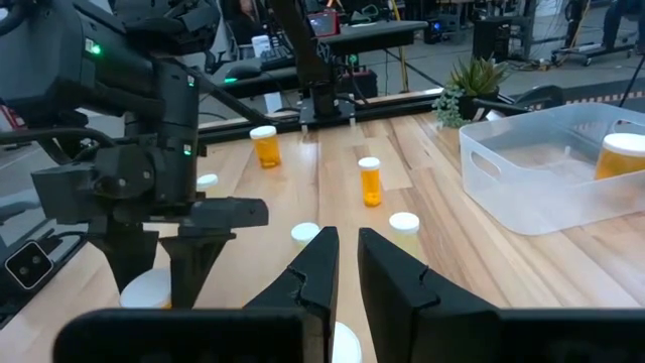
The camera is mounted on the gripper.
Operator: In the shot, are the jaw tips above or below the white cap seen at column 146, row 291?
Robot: above
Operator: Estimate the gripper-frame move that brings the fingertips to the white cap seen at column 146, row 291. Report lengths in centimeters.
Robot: 14.7 cm left; 11.1 cm down; 11.0 cm forward
